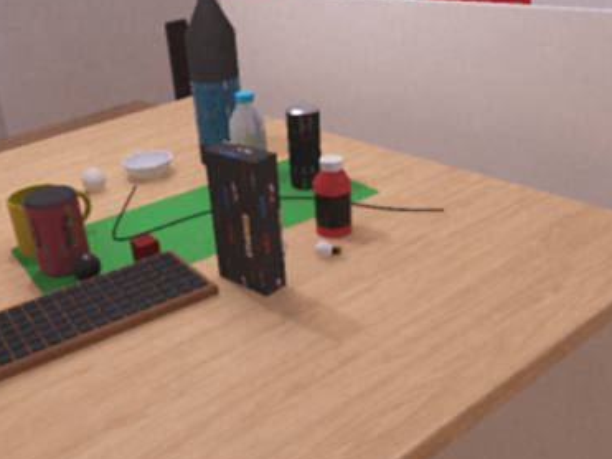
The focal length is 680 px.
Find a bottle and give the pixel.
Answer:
(211,68)

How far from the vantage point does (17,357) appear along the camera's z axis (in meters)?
0.711

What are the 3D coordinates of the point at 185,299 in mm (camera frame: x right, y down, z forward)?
(-146, 85, 813)

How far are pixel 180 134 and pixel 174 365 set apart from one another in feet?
2.634

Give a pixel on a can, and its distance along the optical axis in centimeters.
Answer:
[55, 228], 86.6 centimeters

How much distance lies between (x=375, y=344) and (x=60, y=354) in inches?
13.67

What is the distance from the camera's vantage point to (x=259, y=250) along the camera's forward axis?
0.807m

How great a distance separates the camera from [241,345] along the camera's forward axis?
74.6cm

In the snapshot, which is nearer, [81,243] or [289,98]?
[81,243]

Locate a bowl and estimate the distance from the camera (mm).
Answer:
[147, 160], 1248 mm

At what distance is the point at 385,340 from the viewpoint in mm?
745

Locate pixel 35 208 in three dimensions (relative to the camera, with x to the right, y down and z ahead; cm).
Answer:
(-35.1, -2.7, 85.1)

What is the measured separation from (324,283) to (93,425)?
34.0cm

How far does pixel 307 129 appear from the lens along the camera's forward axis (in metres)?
1.070

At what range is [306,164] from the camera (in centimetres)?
109.5

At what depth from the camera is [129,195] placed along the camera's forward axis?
1.135m

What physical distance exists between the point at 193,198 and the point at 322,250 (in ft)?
1.005

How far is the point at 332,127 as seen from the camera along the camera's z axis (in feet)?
5.067
